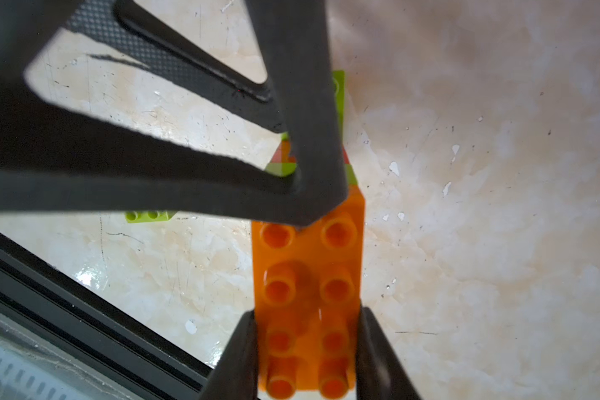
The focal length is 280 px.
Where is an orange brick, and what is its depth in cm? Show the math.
Position in the image: (306, 261)
Edges: (254, 292), (359, 292)
Size in pixels = 359 − 254 = 105 px
Physical size ≈ 3.0 cm
Depth = focal length × physical size / size in pixels = 280 × 3.0 / 105 = 8.0 cm
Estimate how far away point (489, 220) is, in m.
0.211
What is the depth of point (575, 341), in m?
0.233
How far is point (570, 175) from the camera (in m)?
0.200
